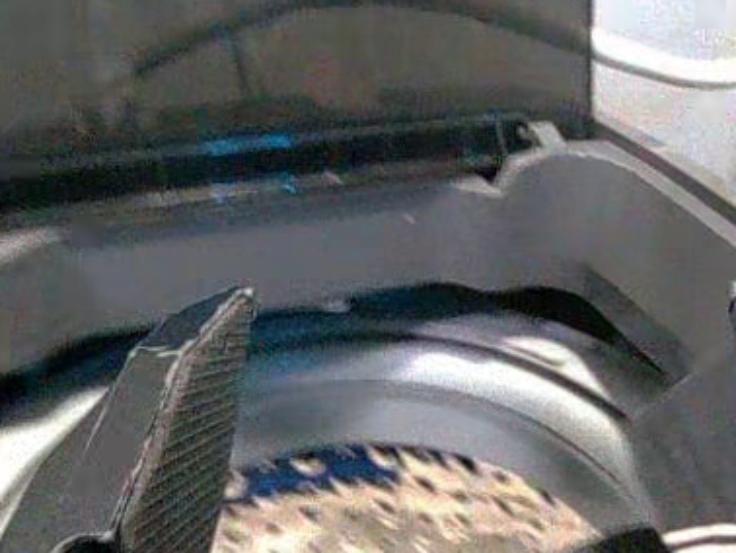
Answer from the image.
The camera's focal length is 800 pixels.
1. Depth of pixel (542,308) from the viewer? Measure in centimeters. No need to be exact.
It's about 51 cm away.
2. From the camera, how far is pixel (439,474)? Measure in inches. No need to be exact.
22 in.
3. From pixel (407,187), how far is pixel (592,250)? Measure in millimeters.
That's roughly 114 mm.
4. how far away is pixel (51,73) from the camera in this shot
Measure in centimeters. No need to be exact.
Estimated at 41 cm.
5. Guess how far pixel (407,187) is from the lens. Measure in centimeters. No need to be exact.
46 cm, roughly.
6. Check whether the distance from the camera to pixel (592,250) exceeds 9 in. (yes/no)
yes
